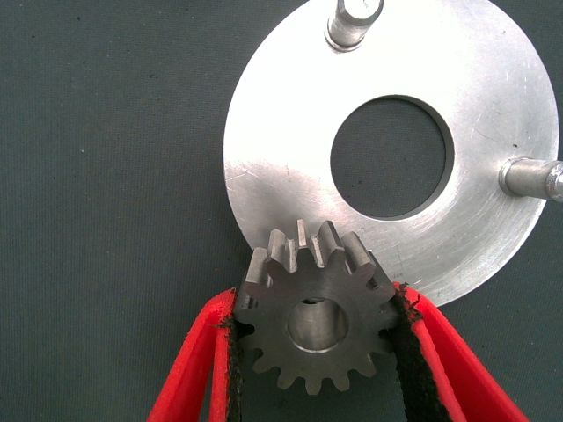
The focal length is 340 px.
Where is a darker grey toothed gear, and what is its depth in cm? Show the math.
Pixel: (315, 294)
Edges: (241, 290), (393, 324)
Span in pixels = √((393 − 241)² + (324 − 290)²) = 156 px
Physical span ≈ 3.8 cm
Depth = focal length × physical span / span in pixels = 340 × 3.8 / 156 = 8.3 cm
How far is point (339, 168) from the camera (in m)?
0.142
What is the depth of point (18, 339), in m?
0.159
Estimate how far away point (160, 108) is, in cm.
13.8
